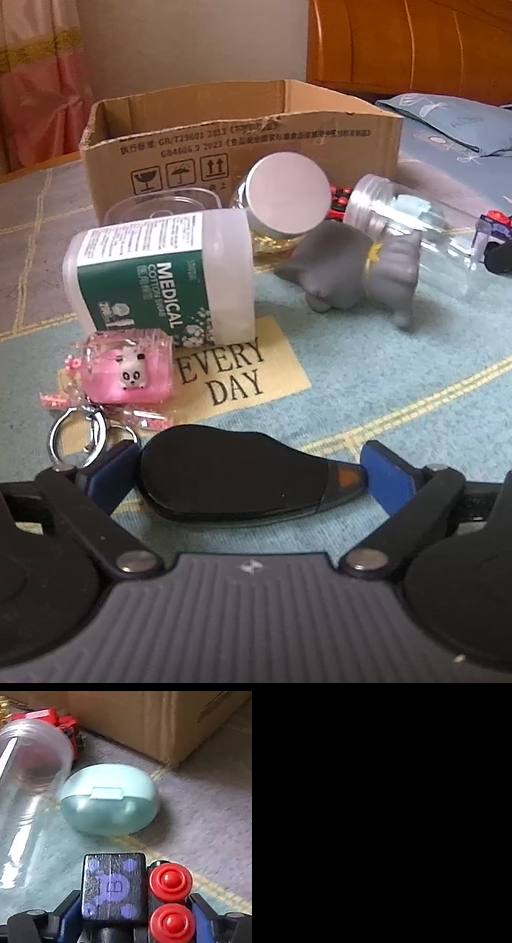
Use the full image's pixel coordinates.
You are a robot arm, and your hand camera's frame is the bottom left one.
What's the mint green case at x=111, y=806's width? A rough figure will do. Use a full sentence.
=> To grasp the mint green case at x=111, y=806, the gripper must open about 2 in.
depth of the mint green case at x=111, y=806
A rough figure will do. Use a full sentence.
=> Along the camera's viewing axis, the mint green case at x=111, y=806 is 7 in out.
